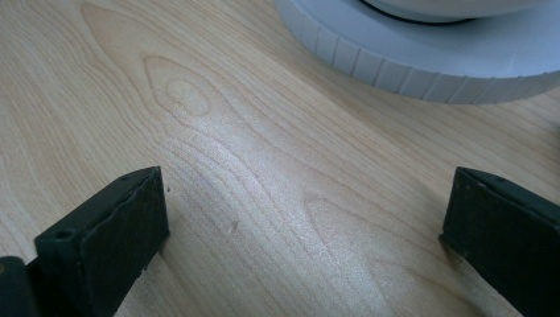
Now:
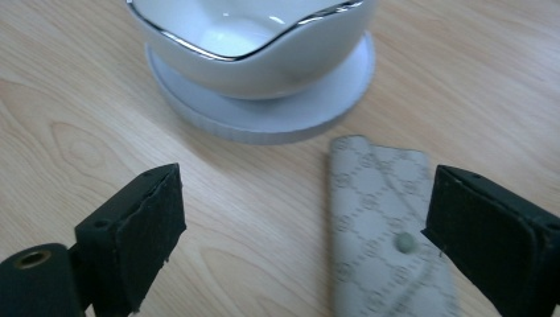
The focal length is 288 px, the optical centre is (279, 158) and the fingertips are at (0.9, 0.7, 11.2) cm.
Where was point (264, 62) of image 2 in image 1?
out of view
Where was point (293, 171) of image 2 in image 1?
[506, 145]
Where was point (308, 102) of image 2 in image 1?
[525, 34]
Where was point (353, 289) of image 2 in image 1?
out of view
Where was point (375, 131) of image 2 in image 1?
out of view
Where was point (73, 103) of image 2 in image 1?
[172, 34]
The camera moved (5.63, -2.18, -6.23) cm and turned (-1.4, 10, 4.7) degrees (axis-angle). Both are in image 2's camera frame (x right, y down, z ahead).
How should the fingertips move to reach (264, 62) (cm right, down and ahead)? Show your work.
Same point in image 1: out of view, so can't triangulate
Depth ~ 12.6 cm
Right of the camera = (x - centre x) * depth / focal length = (264 - 279) * 12.6 / 288 = -0.7 cm
Down from the camera = (y - centre y) * depth / focal length = (62 - 158) * 12.6 / 288 = -4.2 cm
From the fingertips = (right, down, depth) - fingertips = (-0.7, -4.2, 12.6) - (0.9, 0.7, 11.2) = (-1.6, -4.9, 1.4) cm
Would closing now pinch that exact spot? no
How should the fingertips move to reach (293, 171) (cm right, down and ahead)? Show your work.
Same point in image 1: (506, 145)
Lens distortion: small
With the camera's turn undone = (506, 145) rotated by (1.4, -10, -4.7) degrees = (432, 125)
Parallax in x = 432 - 293 = 139 px
Pixels from centre = 432 - 279 = 153 px
Depth = (focal length * move right - pixels from centre * move ahead) / parallax = (288 * 5.63 - 153 * (-6.23)) / 139 = (1621.44 - (-953.19)) / 139 = 2574.63 / 139 = 18.5 cm
Right of the camera = (x - centre x) * depth / focal length = (293 - 279) * 18.5 / 288 = 0.9 cm
Down from the camera = (y - centre y) * depth / focal length = (171 - 158) * 18.5 / 288 = 0.8 cm
From the fingertips = (right, down, depth) - fingertips = (0.9, 0.8, 18.5) - (0.9, 0.7, 11.2) = (0.0, 0.1, 7.3) cm
Would closing now pinch that exact spot? no
